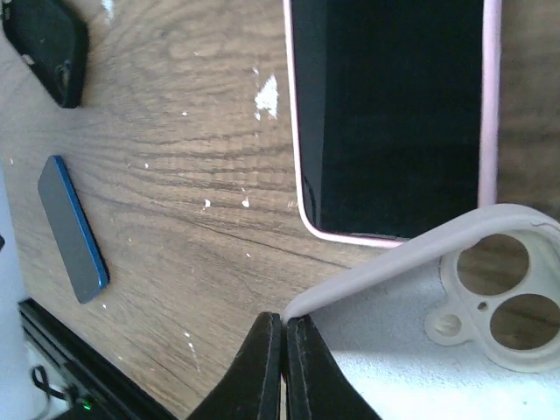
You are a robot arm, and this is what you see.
**Question:** In terms of distance to the camera, which is greater: pixel column 169, row 185 or pixel column 232, row 40?
**Answer:** pixel column 169, row 185

**Question:** Tell me how far into the scene pixel column 536, row 175 sits, measured from the camera. Give it in centimeters. Number only.
**Answer:** 10.8

**Question:** How far is pixel column 97, row 210 from me, looking through this camera? Give it in centimeters. Number only.
**Answer:** 31.4

**Question:** How far is pixel column 232, row 40 located from pixel column 97, row 210? Give it in centimeters. Number only.
**Answer:** 21.8

**Question:** When you look at this picture and think about how far things are from the camera, which would you say is nearer, pixel column 374, row 401 or pixel column 276, row 234?
**Answer:** pixel column 374, row 401

**Question:** Report the depth value at pixel column 262, row 304. Give it in centimeters. Number only.
**Answer:** 19.8

